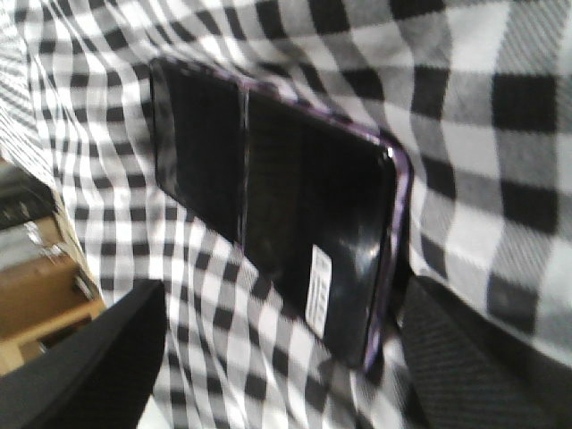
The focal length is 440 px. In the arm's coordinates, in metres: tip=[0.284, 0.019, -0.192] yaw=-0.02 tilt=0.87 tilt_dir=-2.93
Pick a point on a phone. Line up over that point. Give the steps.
Phone: at (302, 187)
Going straight down, the gripper lands at: (343, 276)
Error right in the picture ~ -0.023 m
Error up in the picture ~ 0.020 m
Picture right, in the arm's axes = (cos(yaw), sin(yaw)) = (cos(-0.02), sin(-0.02)) = (1.000, -0.020)
Picture up, in the arm's axes = (-sin(yaw), cos(yaw)) = (0.020, 1.000)
Move = error right * picture right + error up * picture up = -0.023 * (1.000, -0.020) + 0.020 * (0.020, 1.000) = (-0.023, 0.020) m
Goal = tip + move = (0.284, 0.019) + (-0.023, 0.020) = (0.261, 0.039) m
Length of the move = sqrt((-0.023)**2 + 0.020**2) = 0.030 m
Already lined up (within 0.02 m)? 0.030 >= 0.02, so no
